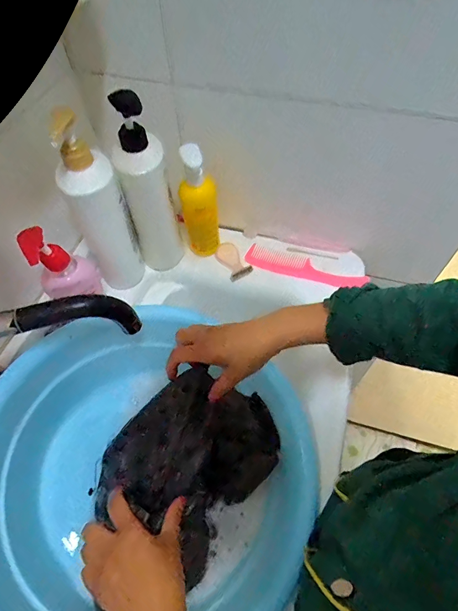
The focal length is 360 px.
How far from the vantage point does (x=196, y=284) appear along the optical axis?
25.41 inches

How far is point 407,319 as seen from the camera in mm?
338

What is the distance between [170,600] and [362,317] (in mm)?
318

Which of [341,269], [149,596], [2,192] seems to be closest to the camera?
[149,596]

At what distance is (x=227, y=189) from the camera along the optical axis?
0.660 m

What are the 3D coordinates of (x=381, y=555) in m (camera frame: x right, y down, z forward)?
(0.113, 0.185, 0.268)

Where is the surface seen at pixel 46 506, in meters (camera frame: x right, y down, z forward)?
(-0.228, 0.251, 0.452)

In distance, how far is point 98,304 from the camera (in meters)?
0.352

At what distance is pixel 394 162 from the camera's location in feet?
1.739

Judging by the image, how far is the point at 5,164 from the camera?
51.1cm

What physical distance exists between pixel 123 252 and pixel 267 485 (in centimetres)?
39.9

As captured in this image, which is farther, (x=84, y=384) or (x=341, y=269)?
(x=341, y=269)

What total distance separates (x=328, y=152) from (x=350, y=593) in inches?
21.44

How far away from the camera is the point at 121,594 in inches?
13.19

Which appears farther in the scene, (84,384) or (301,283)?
(301,283)

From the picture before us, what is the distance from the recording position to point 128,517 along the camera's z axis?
37.7 cm

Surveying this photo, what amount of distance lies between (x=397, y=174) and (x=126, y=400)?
0.535m

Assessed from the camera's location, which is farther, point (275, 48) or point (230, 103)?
point (230, 103)

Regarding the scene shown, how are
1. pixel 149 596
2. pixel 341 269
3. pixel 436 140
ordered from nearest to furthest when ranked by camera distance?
pixel 149 596 < pixel 436 140 < pixel 341 269

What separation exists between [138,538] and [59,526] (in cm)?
15.1

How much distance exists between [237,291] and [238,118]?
28.0 centimetres

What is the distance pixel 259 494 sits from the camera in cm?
45.8

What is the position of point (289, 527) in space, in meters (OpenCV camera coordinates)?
(0.073, 0.271, 0.442)
